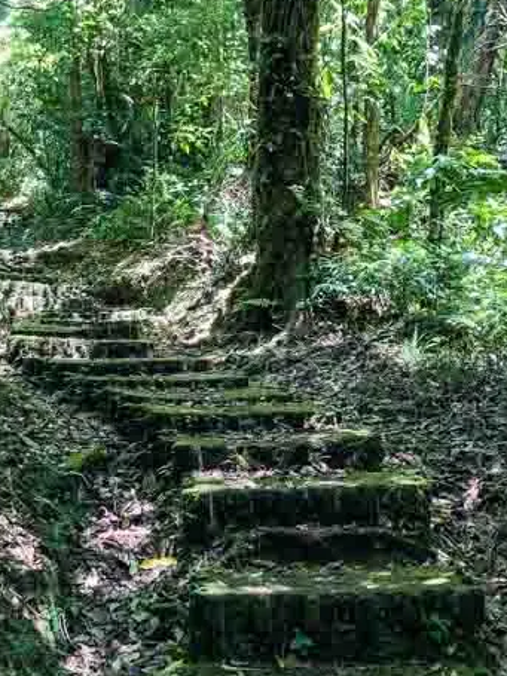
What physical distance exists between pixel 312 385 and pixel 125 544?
87.0 inches

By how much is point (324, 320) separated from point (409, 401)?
6.65 ft

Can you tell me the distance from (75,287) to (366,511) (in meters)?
7.19

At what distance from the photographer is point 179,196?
1222 cm

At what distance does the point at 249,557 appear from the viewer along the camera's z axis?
456 cm

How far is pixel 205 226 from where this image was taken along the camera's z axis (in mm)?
11396

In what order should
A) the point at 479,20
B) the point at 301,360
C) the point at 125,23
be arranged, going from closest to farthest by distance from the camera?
the point at 301,360
the point at 479,20
the point at 125,23

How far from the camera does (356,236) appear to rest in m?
8.52

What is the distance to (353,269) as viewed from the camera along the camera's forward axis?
26.1 ft

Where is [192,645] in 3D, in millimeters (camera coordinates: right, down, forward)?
(-247, 1237, 4045)

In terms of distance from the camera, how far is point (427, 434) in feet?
19.0

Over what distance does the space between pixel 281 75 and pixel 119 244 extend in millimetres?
5416

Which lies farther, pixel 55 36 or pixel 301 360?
pixel 55 36

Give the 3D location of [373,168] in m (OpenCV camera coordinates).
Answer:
(1.26, -1.78, 10.65)

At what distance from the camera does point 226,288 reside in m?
9.14

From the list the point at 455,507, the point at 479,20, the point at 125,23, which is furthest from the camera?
the point at 125,23

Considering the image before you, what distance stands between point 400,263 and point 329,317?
0.90m

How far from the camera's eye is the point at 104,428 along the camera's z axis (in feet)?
20.3

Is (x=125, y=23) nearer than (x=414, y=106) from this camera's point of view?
No

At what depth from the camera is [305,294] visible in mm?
8284

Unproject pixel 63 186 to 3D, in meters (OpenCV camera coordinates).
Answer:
(-3.45, -2.74, 18.13)

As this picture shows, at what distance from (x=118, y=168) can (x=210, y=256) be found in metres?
6.73
